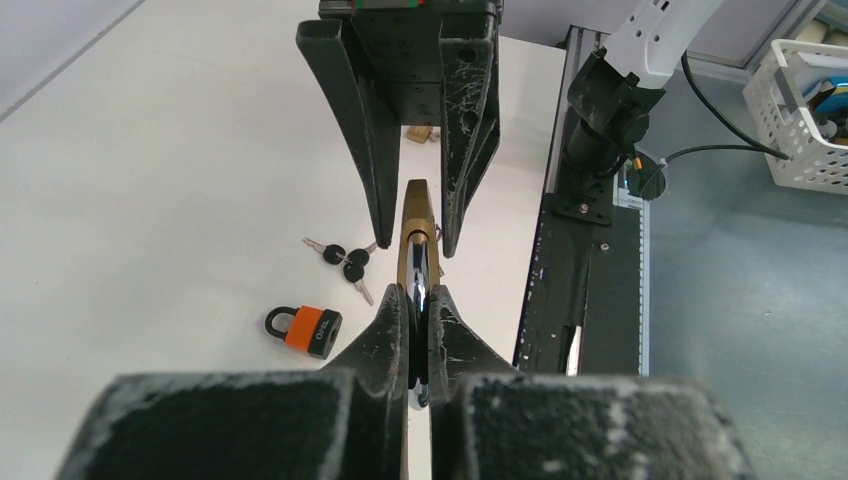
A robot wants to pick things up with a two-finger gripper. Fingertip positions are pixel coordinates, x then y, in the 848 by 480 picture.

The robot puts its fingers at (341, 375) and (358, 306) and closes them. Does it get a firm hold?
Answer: No

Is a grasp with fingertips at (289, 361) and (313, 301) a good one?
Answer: Yes

